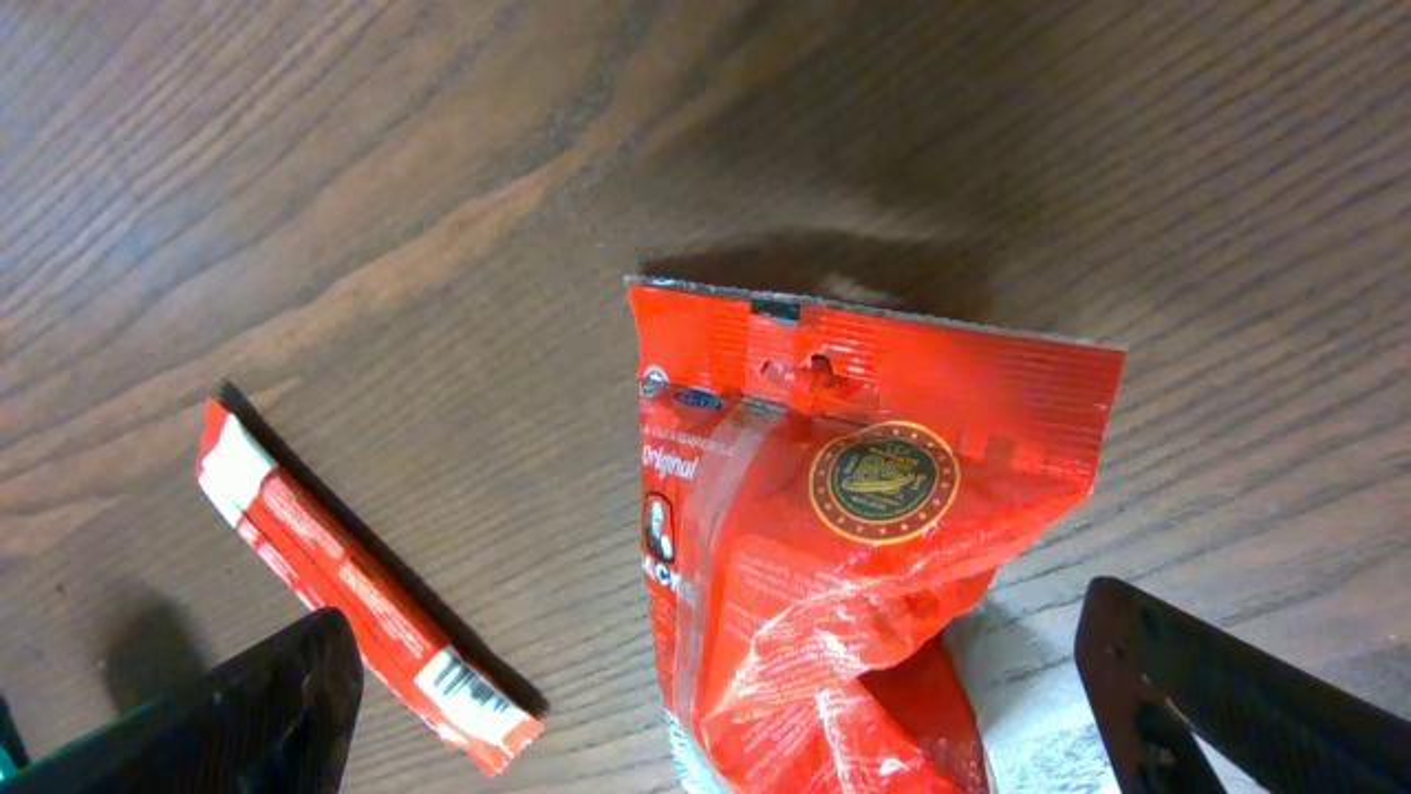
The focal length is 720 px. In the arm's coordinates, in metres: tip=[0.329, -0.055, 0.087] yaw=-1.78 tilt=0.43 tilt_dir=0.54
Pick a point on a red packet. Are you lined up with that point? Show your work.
Red packet: pixel (296, 537)
Going straight down, the gripper lands at: (762, 558)
Error right in the image: about -0.166 m
Error up in the image: about -0.030 m (measured in the arm's xy plane; from this camera angle, the point appears above the landing spot)
Image right, in the arm's axes = (cos(yaw), sin(yaw)) = (cos(-1.78), sin(-1.78)) = (-0.208, -0.978)
Image up, in the arm's axes = (-sin(yaw), cos(yaw)) = (0.978, -0.208)
Move = error right * image right + error up * image up = -0.166 * (-0.208, -0.978) + (-0.030) * (0.978, -0.208) = (0.005, 0.169) m
Goal = tip + move = (0.329, -0.055) + (0.005, 0.169) = (0.334, 0.114) m
Distance to move = sqrt(0.005^2 + 0.169^2) = 0.169 m
Lined up (within 0.02 m)? 0.169 >= 0.02, so no
